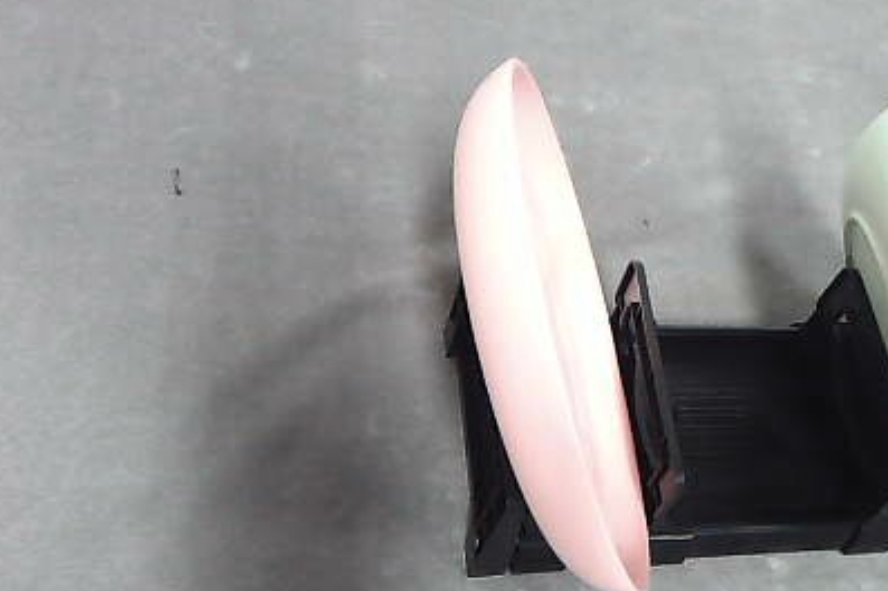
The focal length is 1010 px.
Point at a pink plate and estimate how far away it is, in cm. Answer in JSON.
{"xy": [524, 251], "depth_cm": 28.8}
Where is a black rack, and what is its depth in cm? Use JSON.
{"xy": [772, 430], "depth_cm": 49.3}
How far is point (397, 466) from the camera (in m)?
0.44
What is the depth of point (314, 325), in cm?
46.4
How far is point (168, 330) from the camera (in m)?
0.44
